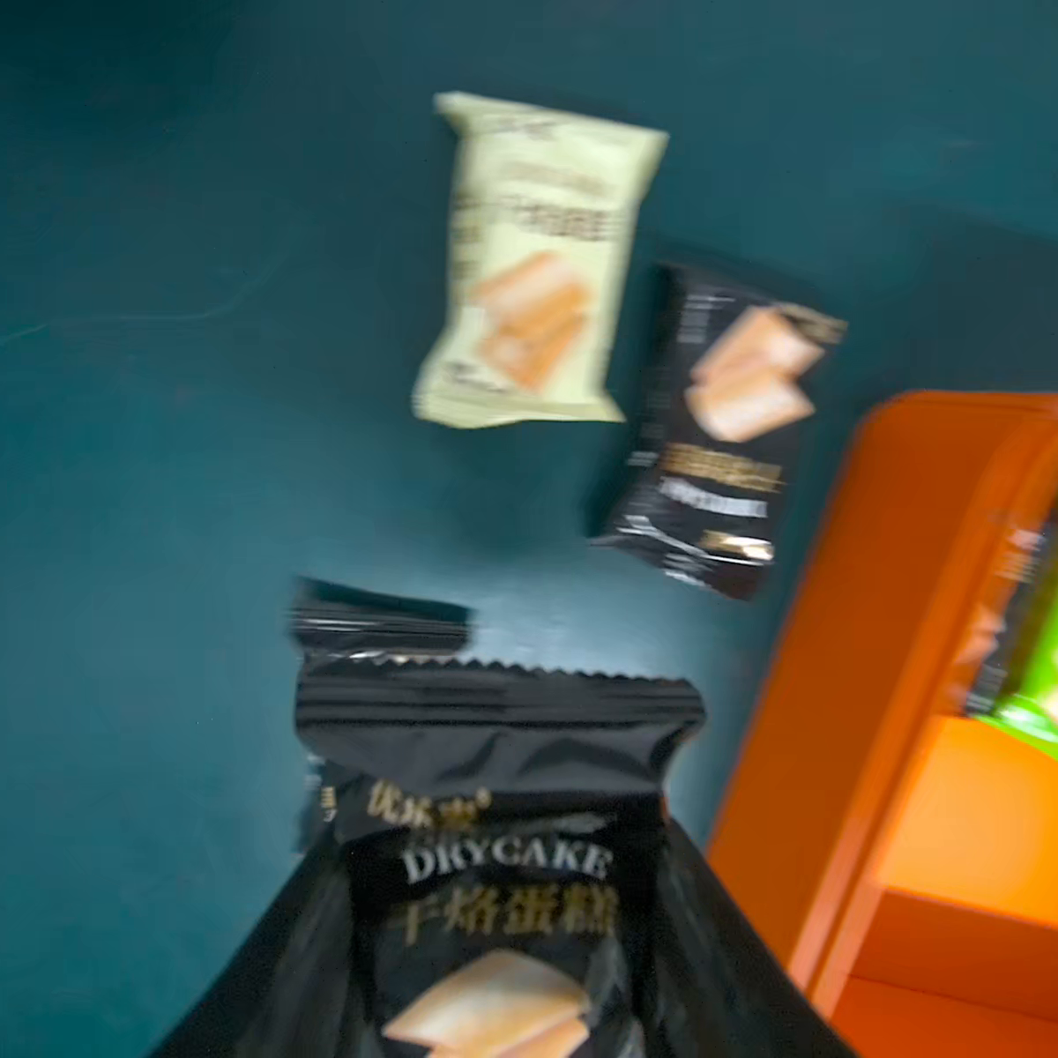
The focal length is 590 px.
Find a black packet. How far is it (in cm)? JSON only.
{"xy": [711, 460], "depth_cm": 15.9}
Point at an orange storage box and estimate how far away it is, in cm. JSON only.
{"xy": [987, 901], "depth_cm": 19.9}
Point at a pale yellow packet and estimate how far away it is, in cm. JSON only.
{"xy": [553, 174], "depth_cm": 14.4}
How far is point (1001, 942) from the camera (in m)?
0.20
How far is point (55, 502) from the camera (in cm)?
17.2
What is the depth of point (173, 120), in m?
0.15
